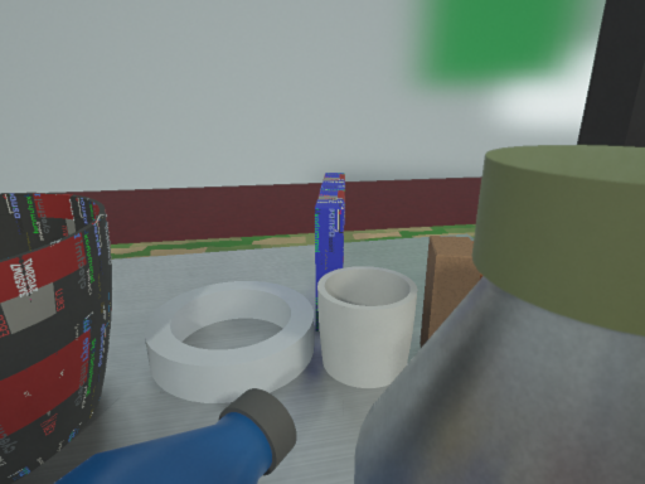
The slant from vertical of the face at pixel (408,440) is 28°.
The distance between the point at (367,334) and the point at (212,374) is 8.5cm.
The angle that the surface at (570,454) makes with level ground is 62°.
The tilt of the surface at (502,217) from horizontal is 90°.
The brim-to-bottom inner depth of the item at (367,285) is 4.7cm.
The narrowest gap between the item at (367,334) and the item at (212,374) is 0.5cm.
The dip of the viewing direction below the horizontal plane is 20°.
